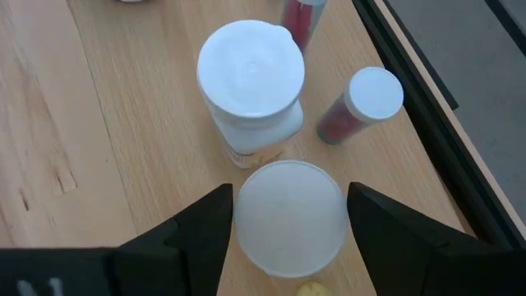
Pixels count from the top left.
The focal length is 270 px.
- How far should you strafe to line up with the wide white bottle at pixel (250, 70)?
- left by 1.7 cm
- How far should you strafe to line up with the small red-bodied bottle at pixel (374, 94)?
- right by 4.1 cm
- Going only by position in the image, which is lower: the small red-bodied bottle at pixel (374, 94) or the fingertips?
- the fingertips
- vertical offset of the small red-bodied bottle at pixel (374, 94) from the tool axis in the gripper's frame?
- up by 3.6 cm
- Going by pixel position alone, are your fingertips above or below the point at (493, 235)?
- above
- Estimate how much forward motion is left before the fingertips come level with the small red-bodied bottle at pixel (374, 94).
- about 3.2 cm
